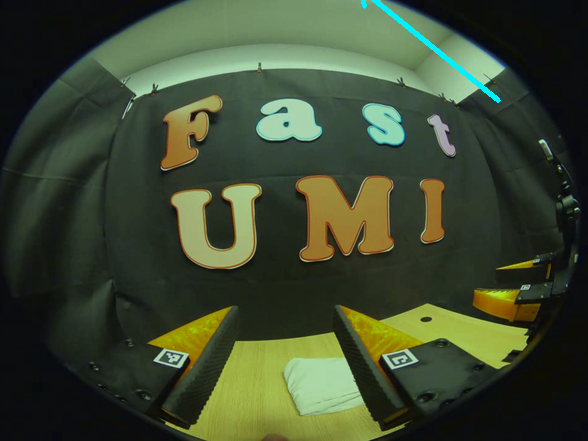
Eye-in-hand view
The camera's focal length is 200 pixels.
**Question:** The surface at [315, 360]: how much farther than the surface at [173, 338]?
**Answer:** about 396 mm

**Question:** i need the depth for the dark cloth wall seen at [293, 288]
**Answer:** about 536 mm

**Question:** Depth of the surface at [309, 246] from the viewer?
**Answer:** about 524 mm

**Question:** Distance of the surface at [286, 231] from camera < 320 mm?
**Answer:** no

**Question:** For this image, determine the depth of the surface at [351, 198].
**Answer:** about 535 mm

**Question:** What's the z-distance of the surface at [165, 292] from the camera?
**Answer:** about 461 mm

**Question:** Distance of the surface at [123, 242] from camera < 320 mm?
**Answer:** no

